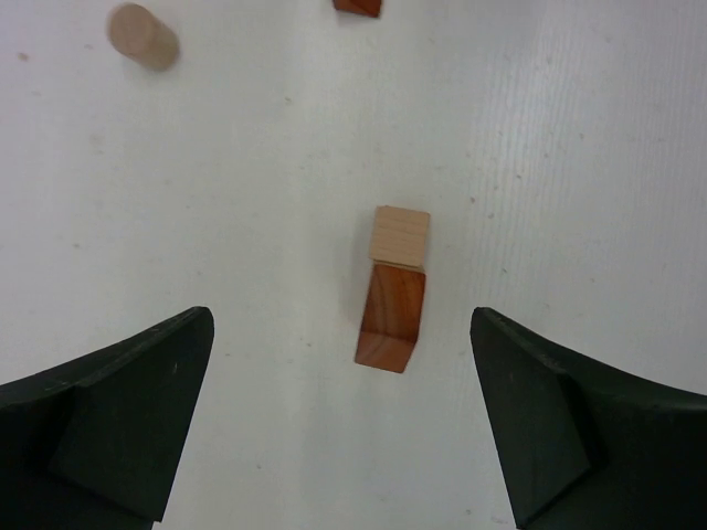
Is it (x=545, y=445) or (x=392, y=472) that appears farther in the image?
(x=392, y=472)

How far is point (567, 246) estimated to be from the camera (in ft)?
0.916

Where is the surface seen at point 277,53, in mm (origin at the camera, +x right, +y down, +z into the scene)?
(-54, -140, 278)

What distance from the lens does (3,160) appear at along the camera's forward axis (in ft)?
0.974

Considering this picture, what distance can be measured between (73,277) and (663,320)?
1.334 feet

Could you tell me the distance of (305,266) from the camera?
0.961ft

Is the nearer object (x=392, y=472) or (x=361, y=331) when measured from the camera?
(x=361, y=331)

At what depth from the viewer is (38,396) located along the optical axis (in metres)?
0.070

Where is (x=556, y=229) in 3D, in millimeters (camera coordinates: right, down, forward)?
(127, -26, 278)

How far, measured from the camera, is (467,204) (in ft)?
0.920

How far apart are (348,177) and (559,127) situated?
0.452ft

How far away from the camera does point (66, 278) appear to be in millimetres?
305

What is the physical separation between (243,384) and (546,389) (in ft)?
0.842

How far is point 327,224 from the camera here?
0.289 m

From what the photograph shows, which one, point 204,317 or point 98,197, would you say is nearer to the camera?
point 204,317

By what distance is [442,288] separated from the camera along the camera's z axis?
288mm

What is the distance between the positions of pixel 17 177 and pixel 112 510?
0.304 metres

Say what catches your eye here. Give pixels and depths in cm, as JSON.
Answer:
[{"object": "brown block", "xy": [389, 320], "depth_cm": 24.8}]
